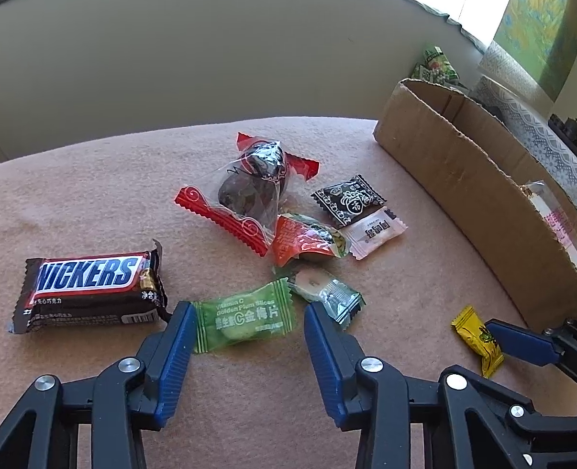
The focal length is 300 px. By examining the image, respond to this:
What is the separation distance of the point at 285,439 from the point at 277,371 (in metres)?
0.031

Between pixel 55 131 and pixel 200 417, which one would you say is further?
pixel 55 131

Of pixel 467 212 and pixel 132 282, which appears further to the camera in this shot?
pixel 467 212

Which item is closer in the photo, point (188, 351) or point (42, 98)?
point (188, 351)

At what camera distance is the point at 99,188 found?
14.9 cm

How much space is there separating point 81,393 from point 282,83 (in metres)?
0.694

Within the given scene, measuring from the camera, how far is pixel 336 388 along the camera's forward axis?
0.074 metres

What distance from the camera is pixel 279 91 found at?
25.22 inches

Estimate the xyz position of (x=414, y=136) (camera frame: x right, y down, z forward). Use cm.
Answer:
(10.3, -7.7, 21.3)

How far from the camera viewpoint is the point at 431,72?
681 mm

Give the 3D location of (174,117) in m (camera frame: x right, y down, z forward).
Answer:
(-0.240, -0.255, 0.563)

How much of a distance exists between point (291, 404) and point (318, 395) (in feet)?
0.042

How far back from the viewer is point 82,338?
3.84 inches

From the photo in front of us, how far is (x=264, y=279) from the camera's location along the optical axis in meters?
0.142

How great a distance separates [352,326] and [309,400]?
43 mm

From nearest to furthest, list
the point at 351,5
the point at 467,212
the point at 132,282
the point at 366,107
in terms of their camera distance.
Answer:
the point at 132,282 → the point at 467,212 → the point at 351,5 → the point at 366,107

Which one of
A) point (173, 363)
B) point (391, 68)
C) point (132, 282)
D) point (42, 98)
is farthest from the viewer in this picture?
point (391, 68)

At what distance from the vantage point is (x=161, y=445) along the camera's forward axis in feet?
0.273

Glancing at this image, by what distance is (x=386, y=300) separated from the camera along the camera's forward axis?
0.497 ft

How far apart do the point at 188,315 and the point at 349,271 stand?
0.090 meters

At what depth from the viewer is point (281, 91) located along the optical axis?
2.107 ft

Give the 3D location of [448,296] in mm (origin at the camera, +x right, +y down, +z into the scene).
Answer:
(102, 38, 164)

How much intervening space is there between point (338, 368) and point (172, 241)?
0.336ft
